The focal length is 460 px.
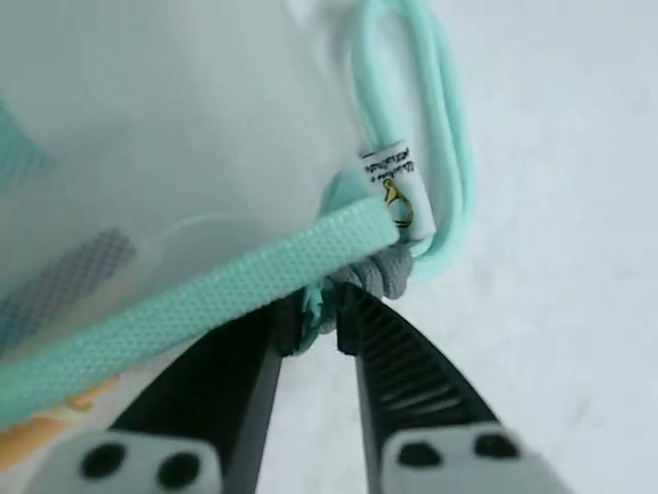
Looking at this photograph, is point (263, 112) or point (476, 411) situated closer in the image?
point (476, 411)

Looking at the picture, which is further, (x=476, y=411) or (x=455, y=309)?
(x=455, y=309)

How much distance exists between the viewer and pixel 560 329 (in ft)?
0.58

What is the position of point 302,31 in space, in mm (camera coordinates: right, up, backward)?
(-12, 75, -161)

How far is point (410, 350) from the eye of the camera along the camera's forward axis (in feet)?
0.35

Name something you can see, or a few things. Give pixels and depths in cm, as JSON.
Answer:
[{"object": "grey zipper slider", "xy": [386, 272], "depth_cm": 14.3}]

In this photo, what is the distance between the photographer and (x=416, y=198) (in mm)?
160

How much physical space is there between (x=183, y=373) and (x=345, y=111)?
10.6cm

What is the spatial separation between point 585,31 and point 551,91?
0.103 ft

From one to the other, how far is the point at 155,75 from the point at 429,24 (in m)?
0.10

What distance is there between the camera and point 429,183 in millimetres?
169

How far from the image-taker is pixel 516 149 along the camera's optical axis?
0.18m

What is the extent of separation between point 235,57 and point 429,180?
77mm

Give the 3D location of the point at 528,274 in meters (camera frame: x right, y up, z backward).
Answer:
(0.072, -0.010, -0.175)

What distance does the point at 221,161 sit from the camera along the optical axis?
5.56 inches

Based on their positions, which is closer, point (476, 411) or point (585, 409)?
point (476, 411)

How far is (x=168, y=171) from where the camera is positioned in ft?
0.45

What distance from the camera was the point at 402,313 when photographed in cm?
16.3
